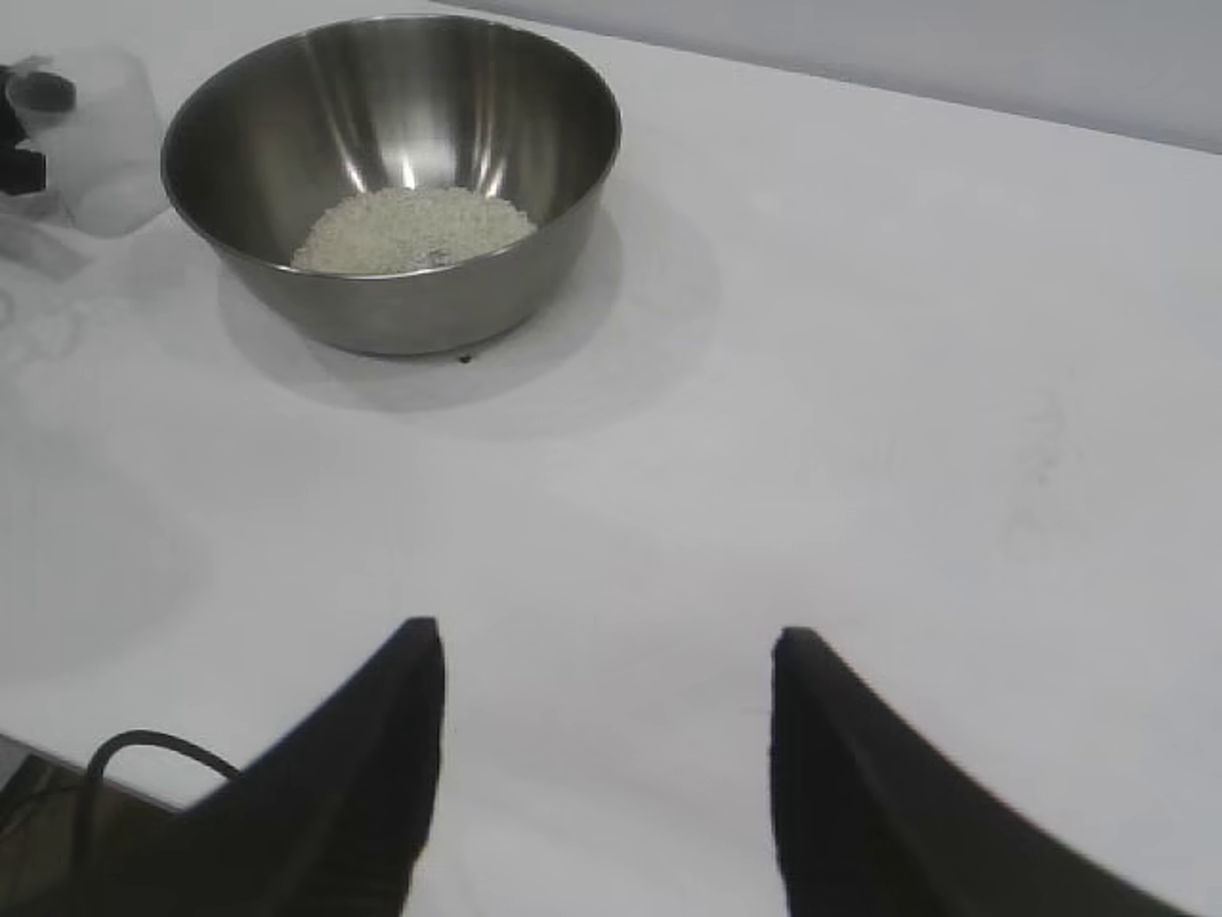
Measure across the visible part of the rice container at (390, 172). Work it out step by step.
Real size ≈ 19.1 cm
Edge pixels: (182, 105), (586, 240)
Apparent size = sqrt((586 - 182)^2 + (240 - 105)^2) = 426 px
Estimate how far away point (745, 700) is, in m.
0.361
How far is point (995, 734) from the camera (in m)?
0.354
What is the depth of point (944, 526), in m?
0.409
